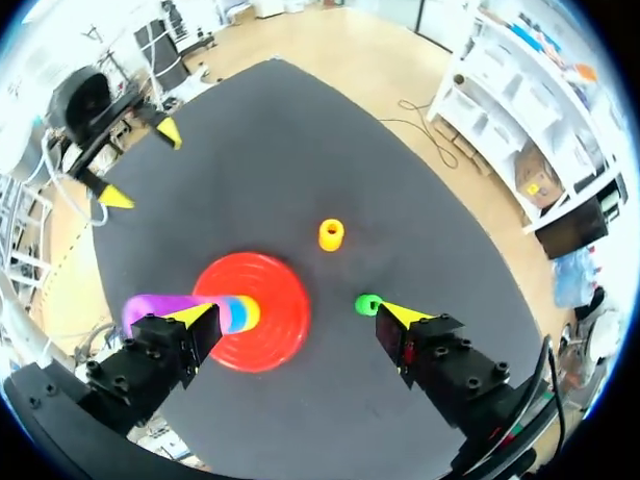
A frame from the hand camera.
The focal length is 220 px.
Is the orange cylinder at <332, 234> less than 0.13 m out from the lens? no
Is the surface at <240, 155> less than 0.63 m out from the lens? yes
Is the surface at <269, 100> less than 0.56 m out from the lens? yes
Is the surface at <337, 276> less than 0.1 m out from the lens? no
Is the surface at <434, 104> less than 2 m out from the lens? yes
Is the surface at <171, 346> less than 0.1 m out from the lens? yes
